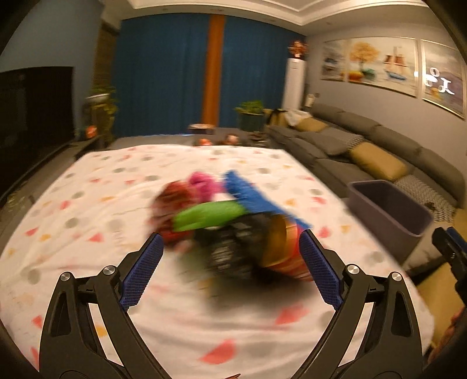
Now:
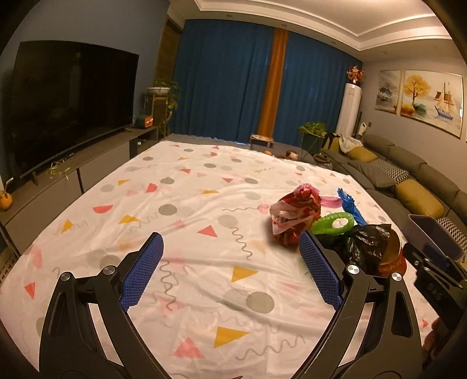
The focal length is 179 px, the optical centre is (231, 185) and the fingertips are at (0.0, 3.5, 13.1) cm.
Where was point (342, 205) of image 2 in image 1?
[230, 190]
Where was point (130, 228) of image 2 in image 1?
[44, 245]
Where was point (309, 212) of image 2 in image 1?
[181, 205]
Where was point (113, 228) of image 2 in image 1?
[35, 247]
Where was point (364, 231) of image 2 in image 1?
[241, 222]
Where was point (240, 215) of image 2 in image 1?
[129, 217]
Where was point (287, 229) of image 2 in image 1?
[159, 227]
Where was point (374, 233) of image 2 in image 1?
[252, 224]
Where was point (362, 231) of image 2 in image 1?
[238, 223]
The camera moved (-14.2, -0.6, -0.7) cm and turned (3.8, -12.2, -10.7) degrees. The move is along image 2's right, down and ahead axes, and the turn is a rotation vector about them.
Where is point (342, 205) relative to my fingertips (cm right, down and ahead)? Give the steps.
Match in image 1: (230, 190)
Lens distortion: too large to triangulate
Depth by eye ≈ 25.5 cm
Right of the camera ≈ 18.5 cm
Down from the camera ≈ 3.2 cm
Offset = (right, down, depth) − fingertips = (18.5, 3.2, 25.5) − (0.0, 3.5, 13.1) = (18.5, -0.3, 12.4) cm
Between the fingers? no
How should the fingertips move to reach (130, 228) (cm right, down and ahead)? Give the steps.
Match in image 1: (44, 245)
Lens distortion: too large to triangulate
Depth by eye ≈ 22.4 cm
Right of the camera ≈ -14.8 cm
Down from the camera ≈ 6.2 cm
Offset = (right, down, depth) − fingertips = (-14.8, 6.2, 22.4) − (0.0, 3.5, 13.1) = (-14.8, 2.7, 9.3) cm
Between the fingers? no
